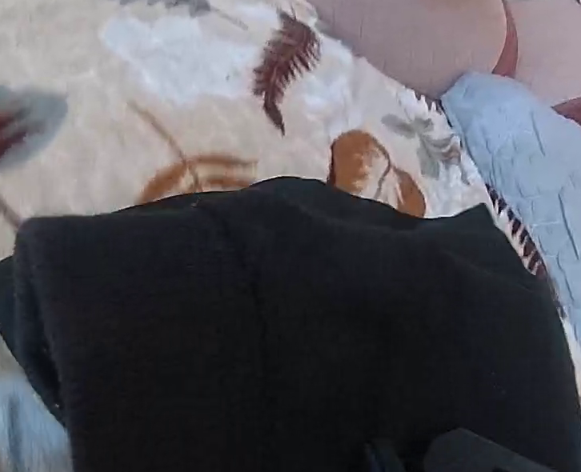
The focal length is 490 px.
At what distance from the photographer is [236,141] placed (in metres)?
0.281

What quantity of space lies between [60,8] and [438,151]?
436 millimetres

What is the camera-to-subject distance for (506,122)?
58.3 centimetres

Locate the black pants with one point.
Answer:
(285,359)

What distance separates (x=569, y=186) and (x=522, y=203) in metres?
0.070

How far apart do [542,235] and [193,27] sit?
416 millimetres

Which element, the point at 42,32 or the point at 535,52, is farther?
the point at 535,52

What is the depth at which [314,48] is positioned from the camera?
0.459 m

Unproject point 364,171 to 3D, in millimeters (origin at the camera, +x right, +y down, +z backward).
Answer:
(58, -51, -382)

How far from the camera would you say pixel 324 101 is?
39.6 centimetres

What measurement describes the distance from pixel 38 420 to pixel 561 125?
0.722 meters

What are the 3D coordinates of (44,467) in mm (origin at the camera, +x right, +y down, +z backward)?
(-71, 65, -117)

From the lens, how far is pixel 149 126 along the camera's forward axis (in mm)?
235

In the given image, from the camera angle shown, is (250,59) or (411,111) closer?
(250,59)

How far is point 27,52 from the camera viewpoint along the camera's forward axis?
20.1 centimetres

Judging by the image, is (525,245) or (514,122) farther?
(514,122)

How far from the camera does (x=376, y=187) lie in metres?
0.385

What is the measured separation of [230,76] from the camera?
0.317 metres
